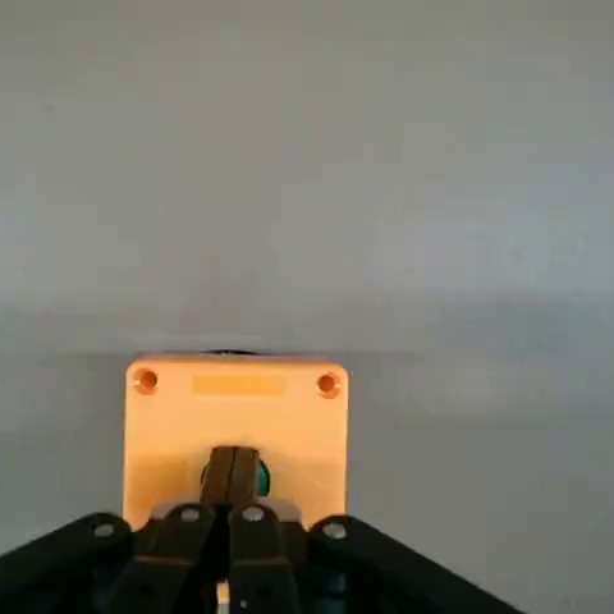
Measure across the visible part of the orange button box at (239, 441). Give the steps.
True span: about 7.4 cm
Opposite edges: (124, 441), (347, 441)
Span in pixels = 347 - 124 = 223 px
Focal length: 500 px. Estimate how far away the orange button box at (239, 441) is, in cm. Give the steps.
Distance = focal length * true span / span in pixels = 500 * 7.4 / 223 = 16.6 cm
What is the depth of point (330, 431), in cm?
16.8
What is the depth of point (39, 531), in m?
0.227
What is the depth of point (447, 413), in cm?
23.5
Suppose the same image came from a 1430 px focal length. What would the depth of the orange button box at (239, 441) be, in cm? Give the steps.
Distance = focal length * true span / span in pixels = 1430 * 7.4 / 223 = 47.5 cm
